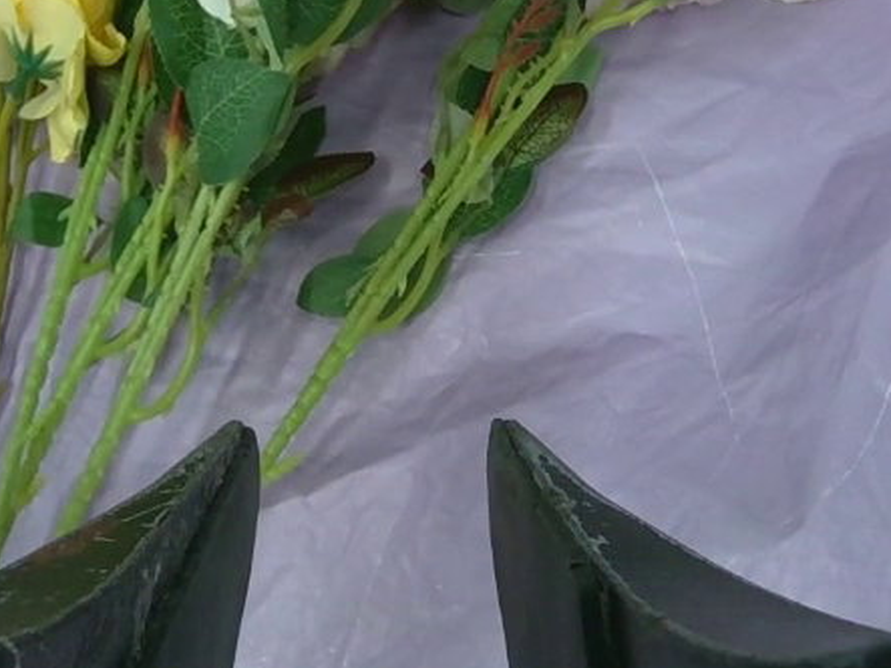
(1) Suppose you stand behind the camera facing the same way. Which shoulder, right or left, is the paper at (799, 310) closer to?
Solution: right
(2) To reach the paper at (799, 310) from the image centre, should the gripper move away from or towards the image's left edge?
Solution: away from
